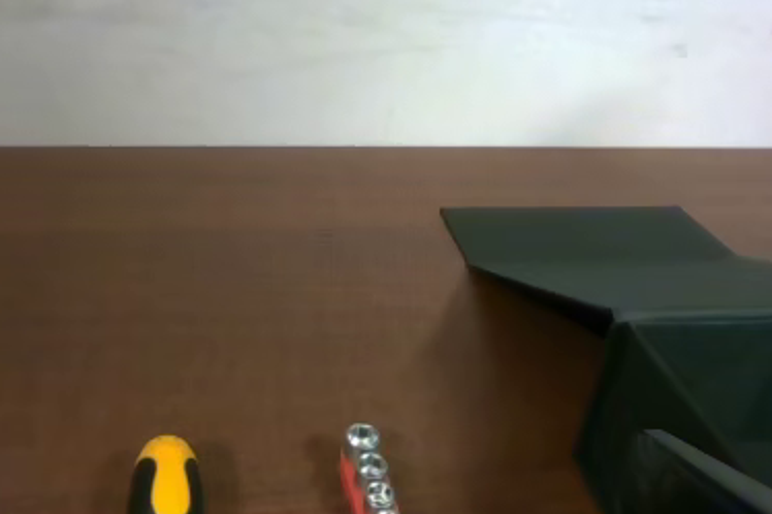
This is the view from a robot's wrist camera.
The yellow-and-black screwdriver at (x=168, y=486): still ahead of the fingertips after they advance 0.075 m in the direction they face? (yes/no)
yes
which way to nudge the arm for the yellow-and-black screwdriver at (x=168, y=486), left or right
left
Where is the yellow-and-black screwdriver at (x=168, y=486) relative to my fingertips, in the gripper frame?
left: 0.056 m, down: 0.134 m, forward: 0.122 m
